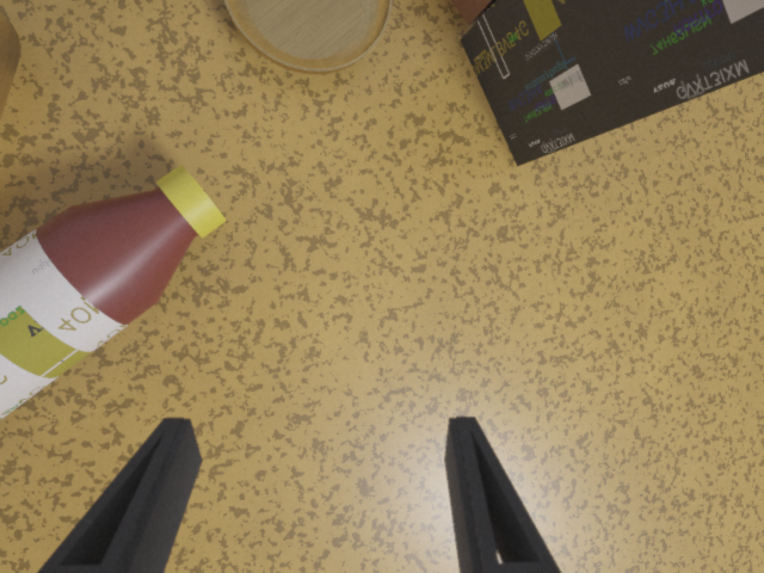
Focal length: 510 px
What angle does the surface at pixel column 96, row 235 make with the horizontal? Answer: 28°
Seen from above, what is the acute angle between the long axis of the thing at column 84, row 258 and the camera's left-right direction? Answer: 38°
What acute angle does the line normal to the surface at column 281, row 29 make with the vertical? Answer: 0°
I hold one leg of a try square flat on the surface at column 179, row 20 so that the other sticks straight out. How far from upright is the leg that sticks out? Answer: 0°
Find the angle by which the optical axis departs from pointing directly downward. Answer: 15°
